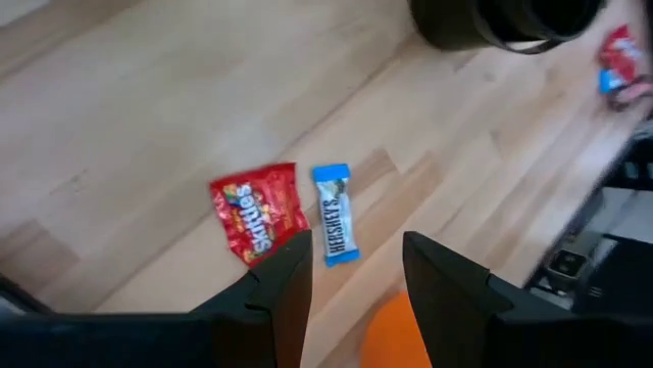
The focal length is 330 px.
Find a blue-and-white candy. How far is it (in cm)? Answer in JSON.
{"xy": [336, 227], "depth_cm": 30.3}
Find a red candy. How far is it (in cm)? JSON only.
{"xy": [257, 211], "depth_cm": 26.8}
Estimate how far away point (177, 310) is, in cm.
25.6
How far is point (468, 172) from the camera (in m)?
0.394
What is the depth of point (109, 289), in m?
0.233
